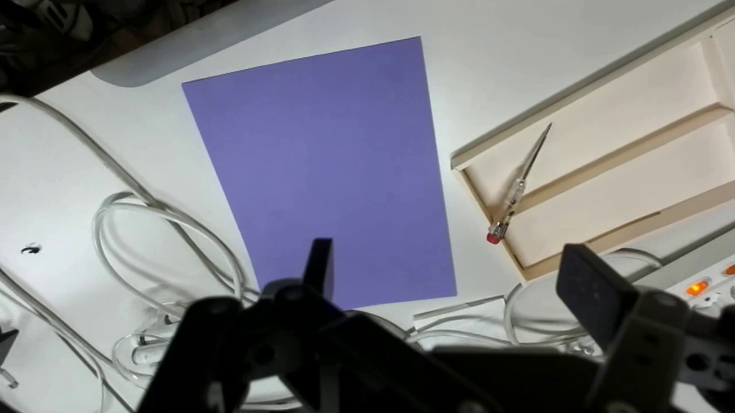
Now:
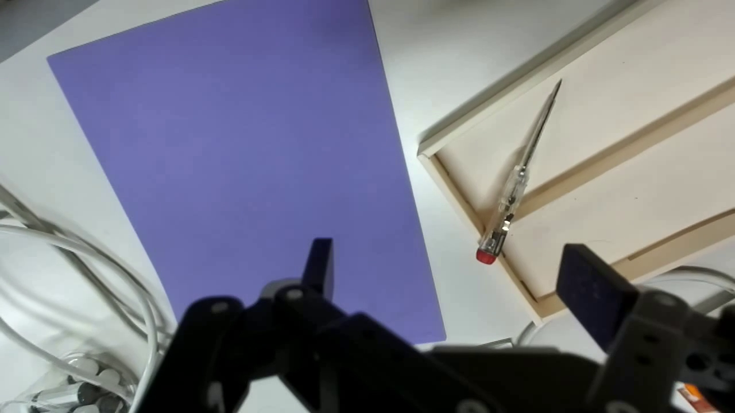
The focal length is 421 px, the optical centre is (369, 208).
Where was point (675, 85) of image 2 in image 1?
[626, 130]
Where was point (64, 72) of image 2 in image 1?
[194, 95]
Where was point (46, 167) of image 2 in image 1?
[167, 162]
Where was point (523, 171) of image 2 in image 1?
[522, 182]
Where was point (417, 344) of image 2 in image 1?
[434, 298]
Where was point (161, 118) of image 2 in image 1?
[263, 131]
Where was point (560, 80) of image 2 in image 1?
[551, 123]
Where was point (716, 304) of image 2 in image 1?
[644, 276]
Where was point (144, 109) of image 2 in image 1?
[252, 124]
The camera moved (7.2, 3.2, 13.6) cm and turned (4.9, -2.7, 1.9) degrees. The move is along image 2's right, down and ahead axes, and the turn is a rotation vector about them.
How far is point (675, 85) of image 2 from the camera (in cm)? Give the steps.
In image 1: (626, 130)
Lens distortion: small
Without the rotation = (626, 130) rotated by (-4.9, 2.7, -1.9) degrees = (648, 156)
Shift in y = 156 - 85 = 71 px
Pixels from centre = 156 - 208 = -52 px
Depth = (focal length · move down - pixels from centre · move ahead) / shift = (421 · 3.2 - (-52) · 13.6) / 71 = (1347.2 - (-707.2)) / 71 = 2054.4 / 71 = 28.9 cm
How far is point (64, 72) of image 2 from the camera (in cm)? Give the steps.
In image 1: (194, 95)
Lens distortion: small
Without the rotation = (194, 95) rotated by (-4.9, 2.7, -1.9) degrees = (217, 140)
Shift in x = 217 - 64 = 153 px
Pixels from centre = 217 - 369 = -152 px
Depth = (focal length · move right - pixels from centre · move ahead) / shift = (421 · 7.2 - (-152) · 13.6) / 153 = (3031.2 - (-2067.2)) / 153 = 5098.4 / 153 = 33.3 cm
